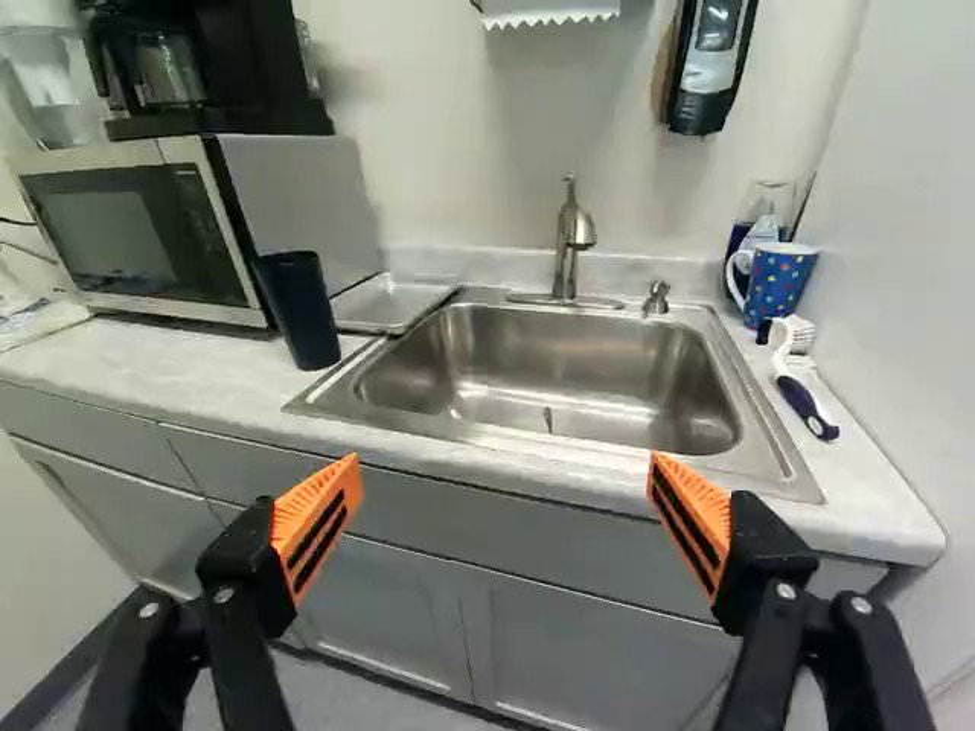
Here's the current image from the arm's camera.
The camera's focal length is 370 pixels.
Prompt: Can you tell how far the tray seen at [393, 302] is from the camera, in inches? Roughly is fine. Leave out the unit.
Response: 32

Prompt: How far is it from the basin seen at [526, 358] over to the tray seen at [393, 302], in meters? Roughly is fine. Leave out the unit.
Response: 0.32

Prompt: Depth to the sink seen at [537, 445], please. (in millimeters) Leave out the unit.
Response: 413

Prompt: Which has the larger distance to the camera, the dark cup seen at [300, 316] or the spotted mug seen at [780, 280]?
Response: spotted mug

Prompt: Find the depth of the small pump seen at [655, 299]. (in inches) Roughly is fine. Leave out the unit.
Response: 30

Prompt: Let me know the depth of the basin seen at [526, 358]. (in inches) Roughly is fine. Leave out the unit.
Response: 33

